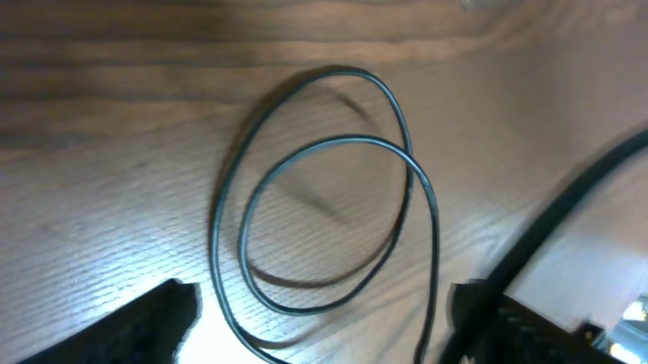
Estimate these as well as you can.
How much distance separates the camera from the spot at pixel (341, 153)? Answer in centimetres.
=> 22 centimeters
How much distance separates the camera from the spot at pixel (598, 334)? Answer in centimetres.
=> 44 centimeters
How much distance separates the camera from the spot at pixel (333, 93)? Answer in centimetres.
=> 22 centimeters
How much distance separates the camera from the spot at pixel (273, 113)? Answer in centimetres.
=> 20 centimeters
